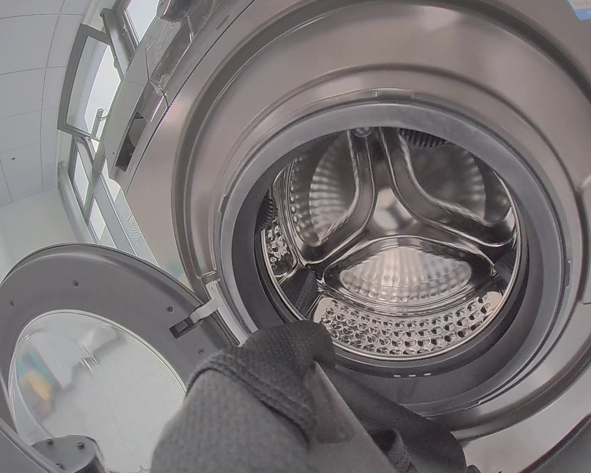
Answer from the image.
distant one of the spot at pixel [253, 81], the spot at pixel [361, 113] ... spot at pixel [253, 81]
the spot at pixel [133, 268] depth estimate (m) ... 0.227
nearer the camera, the spot at pixel [146, 135] or the spot at pixel [413, 240] ... spot at pixel [146, 135]
viewer distance to the spot at pixel [409, 149] (m) ... 0.357
distance camera to the spot at pixel [240, 75] (m) ... 0.145
